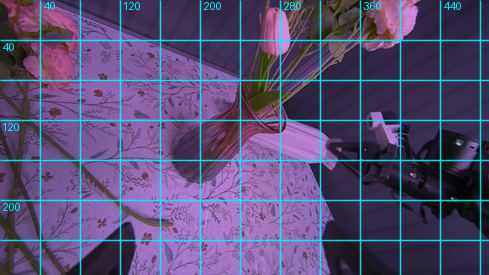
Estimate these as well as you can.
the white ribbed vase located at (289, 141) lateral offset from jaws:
Right 14.0 cm
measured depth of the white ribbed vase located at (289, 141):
42.7 cm
